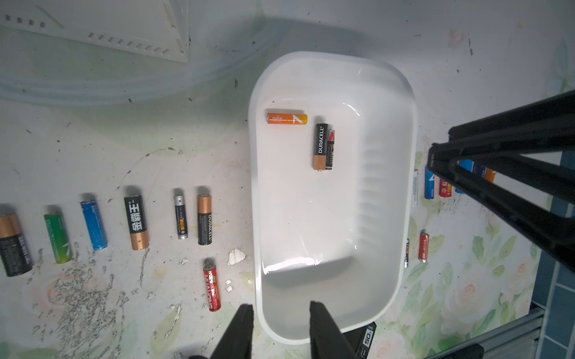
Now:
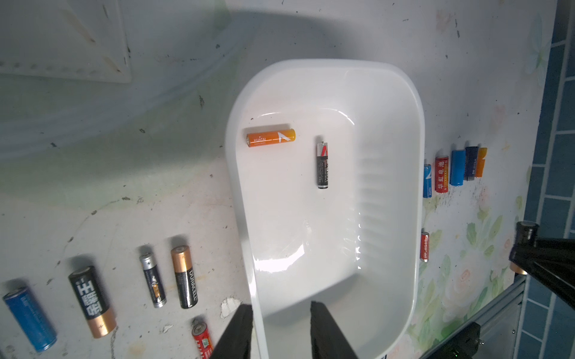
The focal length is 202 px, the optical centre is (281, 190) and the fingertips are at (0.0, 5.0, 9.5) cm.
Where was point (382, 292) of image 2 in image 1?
[372, 272]
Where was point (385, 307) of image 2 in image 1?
[373, 286]
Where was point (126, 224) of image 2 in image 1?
[168, 168]
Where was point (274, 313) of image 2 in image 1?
[273, 273]
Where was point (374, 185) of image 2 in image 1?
[373, 175]
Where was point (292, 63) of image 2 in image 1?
[304, 53]
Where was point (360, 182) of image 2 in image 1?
[362, 171]
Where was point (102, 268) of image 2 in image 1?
[146, 199]
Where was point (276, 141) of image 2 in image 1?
[290, 122]
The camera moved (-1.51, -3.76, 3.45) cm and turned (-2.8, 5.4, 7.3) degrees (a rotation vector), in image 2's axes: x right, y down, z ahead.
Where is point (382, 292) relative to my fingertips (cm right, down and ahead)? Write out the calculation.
In image 1: (372, 272)
Lens distortion: small
With the camera's turn undone = (372, 272) rotated by (2.8, -5.4, -7.3) degrees = (357, 248)
Shift in y = 248 − 292 = -44 px
Pixels from centre = 248 − 190 = 58 px
Depth = (focal length × move down − pixels from centre × move ahead) / shift = (202 × (-3.76) − 58 × 3.45) / (-44) = (-759.52 − 200.1) / (-44) = -959.62 / (-44) = 21.8 cm
Right of the camera ≈ 10.9 cm
Down from the camera ≈ 10.3 cm
From the fingertips = (right, down, depth) − fingertips = (10.9, 10.3, 21.8) − (0.0, 5.0, 9.5) = (10.9, 5.3, 12.3) cm
Would the fingertips close on that exact spot? no
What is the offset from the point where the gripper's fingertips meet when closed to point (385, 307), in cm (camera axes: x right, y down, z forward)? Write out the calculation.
In image 1: (373, 286)
Lens distortion: small
With the camera's turn undone = (373, 286) rotated by (2.8, -5.4, -7.3) degrees = (359, 260)
Shift in y = 260 − 307 = -47 px
Pixels from centre = 260 − 190 = 70 px
Depth = (focal length × move down − pixels from centre × move ahead) / shift = (202 × (-3.76) − 70 × 3.45) / (-47) = (-759.52 − 241.5) / (-47) = -1001.02 / (-47) = 21.3 cm
Right of the camera ≈ 11.0 cm
Down from the camera ≈ 11.6 cm
From the fingertips = (right, down, depth) − fingertips = (11.0, 11.6, 21.3) − (0.0, 5.0, 9.5) = (11.0, 6.6, 11.8) cm
Would the fingertips close on that exact spot? no
